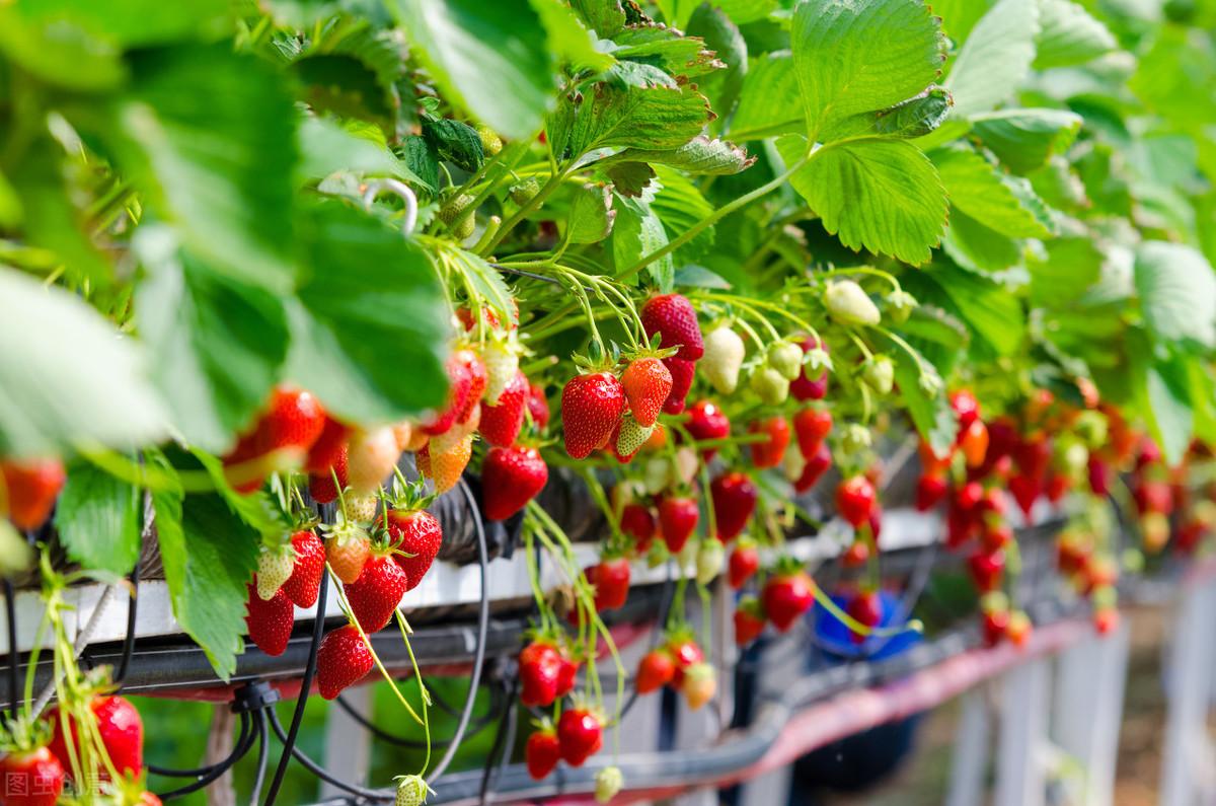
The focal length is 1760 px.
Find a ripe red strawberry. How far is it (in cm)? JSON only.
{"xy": [109, 732], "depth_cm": 70.0}
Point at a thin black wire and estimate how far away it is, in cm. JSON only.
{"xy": [480, 635], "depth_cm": 91.0}
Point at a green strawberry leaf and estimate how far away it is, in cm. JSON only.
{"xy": [874, 195], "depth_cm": 86.0}
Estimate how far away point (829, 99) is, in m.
0.835
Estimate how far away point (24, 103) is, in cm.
56.3
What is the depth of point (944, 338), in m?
1.078
